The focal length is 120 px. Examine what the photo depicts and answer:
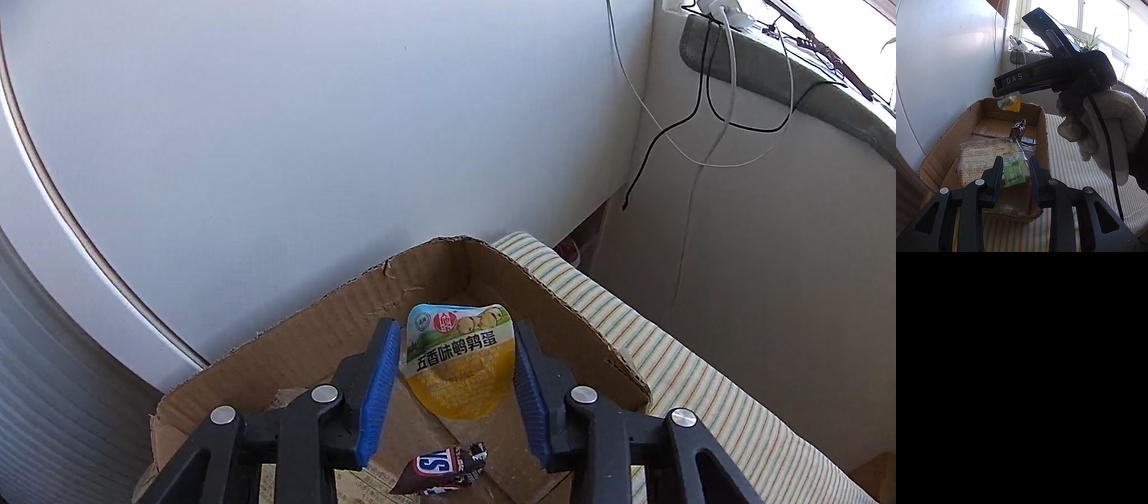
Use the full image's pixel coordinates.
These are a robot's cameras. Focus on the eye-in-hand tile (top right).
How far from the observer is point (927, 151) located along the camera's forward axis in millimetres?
154

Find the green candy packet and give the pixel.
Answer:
[1013,171]

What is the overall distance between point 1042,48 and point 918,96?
43.78 inches

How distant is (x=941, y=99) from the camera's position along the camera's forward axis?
0.184m

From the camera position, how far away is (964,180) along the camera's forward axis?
14.0 cm

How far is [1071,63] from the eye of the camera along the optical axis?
3.30 inches

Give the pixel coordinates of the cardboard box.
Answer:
(1043, 124)

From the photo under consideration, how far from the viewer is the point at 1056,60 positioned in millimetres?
89

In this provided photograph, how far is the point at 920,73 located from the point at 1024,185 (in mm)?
243

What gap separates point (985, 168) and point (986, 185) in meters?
0.095

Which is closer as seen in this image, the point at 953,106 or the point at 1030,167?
the point at 1030,167

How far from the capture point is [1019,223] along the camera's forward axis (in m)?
0.129

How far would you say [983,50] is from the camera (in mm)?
330

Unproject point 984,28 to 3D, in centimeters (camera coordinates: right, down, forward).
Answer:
(-11.7, -32.0, 27.7)

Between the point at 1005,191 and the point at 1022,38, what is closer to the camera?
the point at 1005,191

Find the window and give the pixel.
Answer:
[1105, 29]

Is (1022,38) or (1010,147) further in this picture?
(1022,38)

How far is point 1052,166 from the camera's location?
227 mm

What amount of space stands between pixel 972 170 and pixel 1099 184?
0.246 m

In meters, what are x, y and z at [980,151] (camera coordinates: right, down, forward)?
(-0.066, 0.041, 0.181)
